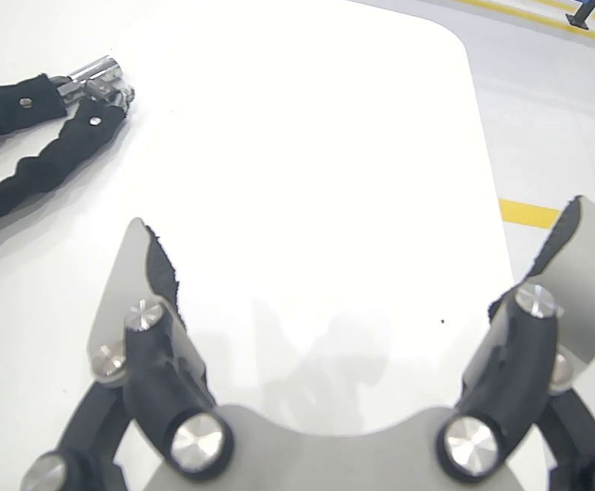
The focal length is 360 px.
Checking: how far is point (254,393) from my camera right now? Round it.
8 inches

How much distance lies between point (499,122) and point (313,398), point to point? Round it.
63 inches

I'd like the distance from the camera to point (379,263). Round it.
9 inches

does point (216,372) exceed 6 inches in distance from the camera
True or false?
true

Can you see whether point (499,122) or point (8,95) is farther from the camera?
point (499,122)

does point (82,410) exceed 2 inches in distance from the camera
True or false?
true

